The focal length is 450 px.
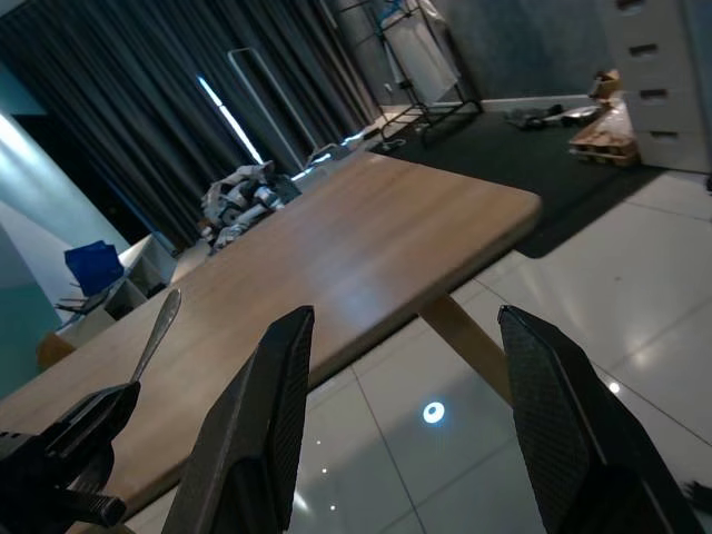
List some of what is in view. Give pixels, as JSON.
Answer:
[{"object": "cutlery", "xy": [155, 334]}]

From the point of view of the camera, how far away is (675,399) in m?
0.817

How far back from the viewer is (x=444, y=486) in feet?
3.002

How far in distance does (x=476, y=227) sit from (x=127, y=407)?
0.317 m

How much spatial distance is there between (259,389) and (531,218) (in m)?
0.365

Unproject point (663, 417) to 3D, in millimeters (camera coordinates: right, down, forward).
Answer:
(543, 274, 805)

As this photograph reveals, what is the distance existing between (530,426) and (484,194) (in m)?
0.402

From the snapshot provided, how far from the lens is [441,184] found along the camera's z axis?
0.551 meters

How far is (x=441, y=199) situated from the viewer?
0.512 metres

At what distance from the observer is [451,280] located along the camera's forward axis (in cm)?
37.8

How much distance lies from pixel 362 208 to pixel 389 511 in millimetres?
656

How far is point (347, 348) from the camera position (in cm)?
36.4

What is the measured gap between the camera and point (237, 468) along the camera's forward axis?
64 millimetres

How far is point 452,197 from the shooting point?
0.501 metres

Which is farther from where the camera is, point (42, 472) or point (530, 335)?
point (42, 472)

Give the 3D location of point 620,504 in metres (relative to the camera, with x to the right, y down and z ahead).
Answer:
(0.038, 0.035, 0.065)

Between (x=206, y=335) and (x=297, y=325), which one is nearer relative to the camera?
(x=297, y=325)
